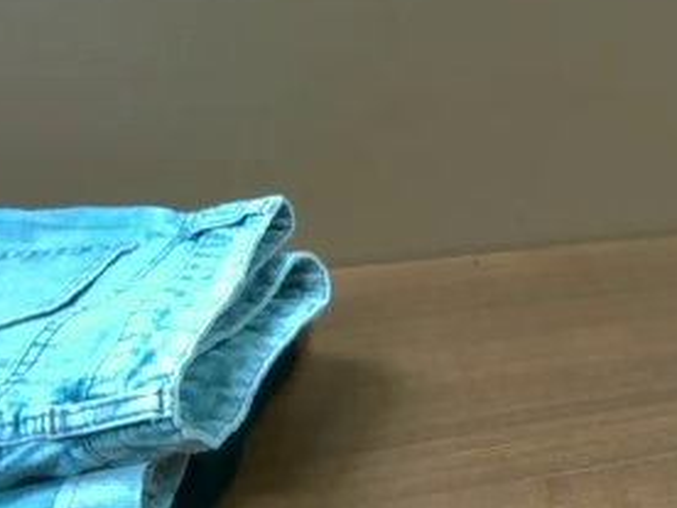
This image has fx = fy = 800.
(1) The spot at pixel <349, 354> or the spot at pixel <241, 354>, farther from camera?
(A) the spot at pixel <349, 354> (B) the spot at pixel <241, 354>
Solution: (A)
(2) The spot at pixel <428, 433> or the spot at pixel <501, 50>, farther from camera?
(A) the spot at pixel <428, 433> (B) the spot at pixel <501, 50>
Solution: (B)
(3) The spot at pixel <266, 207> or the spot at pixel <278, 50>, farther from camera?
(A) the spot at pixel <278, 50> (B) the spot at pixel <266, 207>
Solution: (A)
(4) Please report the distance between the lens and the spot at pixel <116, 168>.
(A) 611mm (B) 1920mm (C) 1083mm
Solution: (A)
